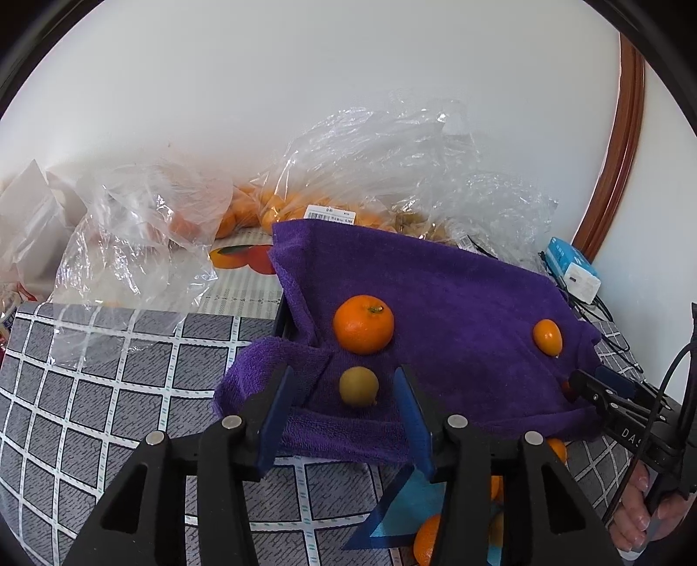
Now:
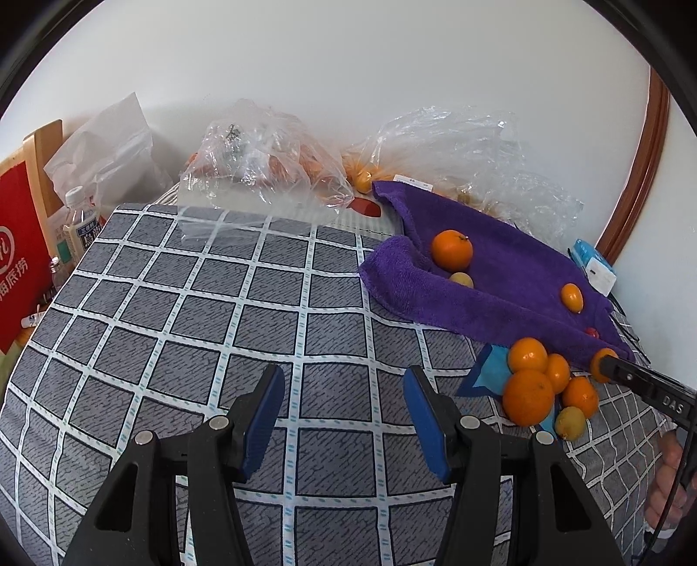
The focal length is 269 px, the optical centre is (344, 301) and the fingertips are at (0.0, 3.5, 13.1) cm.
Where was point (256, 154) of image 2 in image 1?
[134, 220]
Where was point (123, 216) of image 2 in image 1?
[21, 321]
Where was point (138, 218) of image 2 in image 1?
[31, 325]
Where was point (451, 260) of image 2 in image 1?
[359, 343]
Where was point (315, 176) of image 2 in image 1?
[192, 238]
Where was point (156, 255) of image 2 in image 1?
[45, 375]
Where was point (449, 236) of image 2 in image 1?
[354, 309]
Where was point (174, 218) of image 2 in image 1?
[55, 324]
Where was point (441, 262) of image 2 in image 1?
[346, 347]
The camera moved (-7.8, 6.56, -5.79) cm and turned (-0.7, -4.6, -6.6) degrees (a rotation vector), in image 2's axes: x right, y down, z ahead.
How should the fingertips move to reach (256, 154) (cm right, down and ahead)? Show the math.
Same point in image 1: (134, 220)
Lens distortion: too large to triangulate
Depth by eye ≈ 25.1 cm
Right of the camera ≈ -9.6 cm
Down from the camera ≈ -16.1 cm
Offset = (right, down, depth) − fingertips = (-9.6, -16.1, 25.1) − (0.0, 3.5, 13.1) = (-9.6, -19.6, 12.0) cm
Is that point where the fingertips would close? no
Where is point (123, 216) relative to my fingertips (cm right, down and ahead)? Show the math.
Same point in image 1: (21, 321)
Lens distortion: too large to triangulate
Depth by eye ≈ 18.2 cm
Right of the camera ≈ -21.2 cm
Down from the camera ≈ -8.2 cm
Offset = (right, down, depth) − fingertips = (-21.2, -8.2, 18.2) − (0.0, 3.5, 13.1) = (-21.2, -11.7, 5.1) cm
Is that point where the fingertips would close? no
